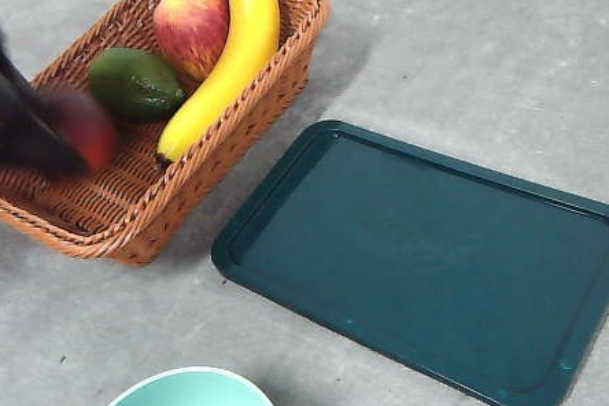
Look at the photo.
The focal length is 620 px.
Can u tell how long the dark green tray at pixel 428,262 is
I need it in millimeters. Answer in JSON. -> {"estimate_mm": 269}
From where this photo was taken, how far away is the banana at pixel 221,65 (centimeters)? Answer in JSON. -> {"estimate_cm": 48.4}
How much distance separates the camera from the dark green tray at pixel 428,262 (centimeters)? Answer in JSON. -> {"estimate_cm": 42.2}
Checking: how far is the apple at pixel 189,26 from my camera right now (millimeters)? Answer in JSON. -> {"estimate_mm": 499}
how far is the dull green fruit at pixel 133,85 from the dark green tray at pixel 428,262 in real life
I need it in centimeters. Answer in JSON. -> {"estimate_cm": 27.8}
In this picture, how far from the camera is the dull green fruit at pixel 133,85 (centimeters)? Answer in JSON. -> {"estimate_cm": 49.4}
